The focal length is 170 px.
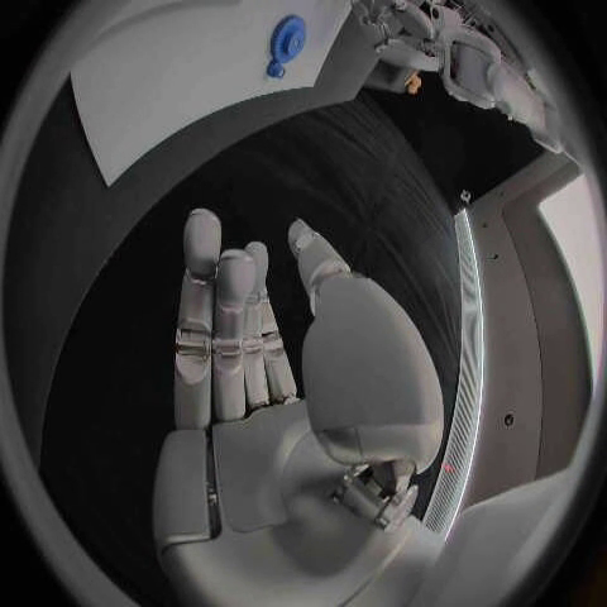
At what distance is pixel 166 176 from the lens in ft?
0.501

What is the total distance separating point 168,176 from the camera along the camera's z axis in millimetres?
157

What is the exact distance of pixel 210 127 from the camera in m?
0.160

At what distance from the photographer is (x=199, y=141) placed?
0.162 meters

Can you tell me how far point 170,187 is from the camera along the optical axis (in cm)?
17.2
